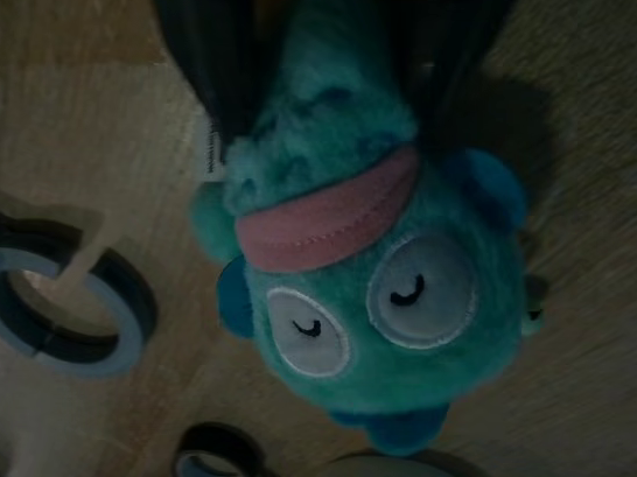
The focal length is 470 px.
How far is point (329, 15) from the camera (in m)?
0.082
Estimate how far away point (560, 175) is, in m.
0.123
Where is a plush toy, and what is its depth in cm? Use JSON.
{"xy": [373, 285], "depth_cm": 8.3}
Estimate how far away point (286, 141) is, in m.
0.081
